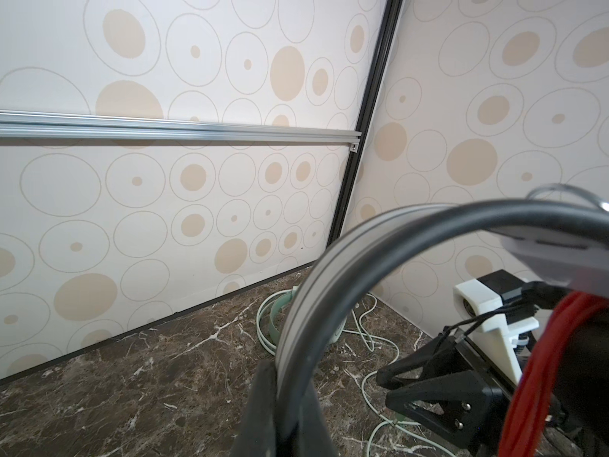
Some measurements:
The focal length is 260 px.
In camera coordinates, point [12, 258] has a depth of 37.8 centimeters.
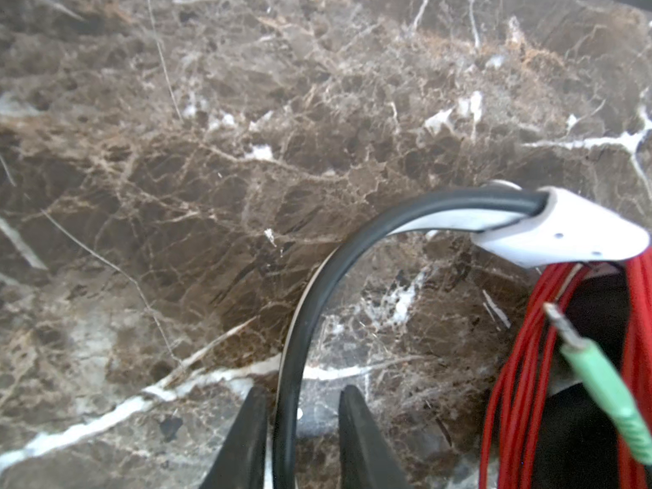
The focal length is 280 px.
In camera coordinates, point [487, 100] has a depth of 16.8 centimeters.
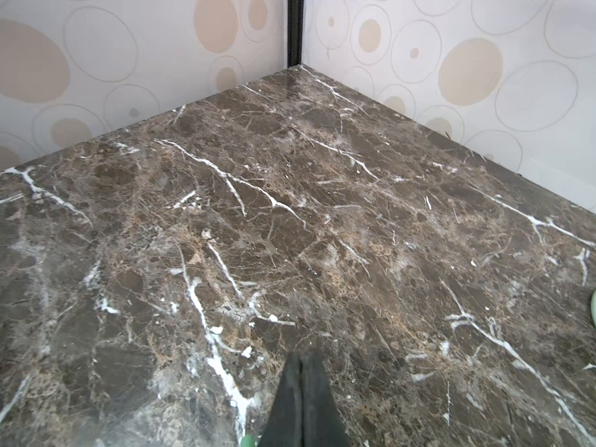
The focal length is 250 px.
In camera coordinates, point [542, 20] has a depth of 35.9 centimeters.
